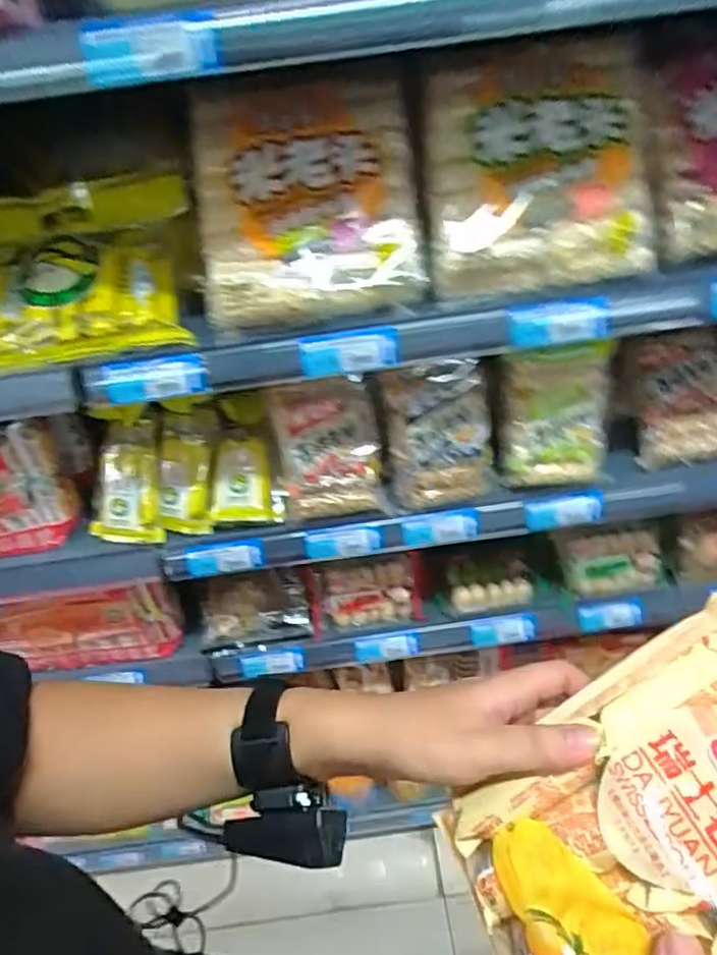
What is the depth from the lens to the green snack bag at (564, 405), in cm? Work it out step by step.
Opposite edges: (556, 347), (556, 486)
True size across the view ≈ 17.2 cm
Size in the image = 486 − 347 = 139 px
Focal length ≈ 620 px
Depth = focal length × true size / size in the image = 620 × 17.2 / 139 = 76.7 cm
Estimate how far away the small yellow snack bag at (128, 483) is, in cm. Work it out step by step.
Opposite edges: (131, 406), (130, 544)
True size across the view ≈ 18.8 cm
Size in the image = √((131 − 130)² + (544 − 406)²) = 138 px
Depth = focal length × true size / size in the image = 620 × 18.8 / 138 = 84.5 cm
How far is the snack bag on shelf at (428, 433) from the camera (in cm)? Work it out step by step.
Opposite edges: (429, 362), (447, 504)
True size across the view ≈ 17.7 cm
Size in the image = √((447 − 429)² + (504 − 362)²) = 143 px
Depth = focal length × true size / size in the image = 620 × 17.7 / 143 = 76.7 cm
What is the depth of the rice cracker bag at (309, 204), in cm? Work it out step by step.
Opposite edges: (292, 80), (322, 321)
True size across the view ≈ 24.8 cm
Size in the image = √((322 − 292)² + (321 − 80)²) = 243 px
Depth = focal length × true size / size in the image = 620 × 24.8 / 243 = 63.3 cm
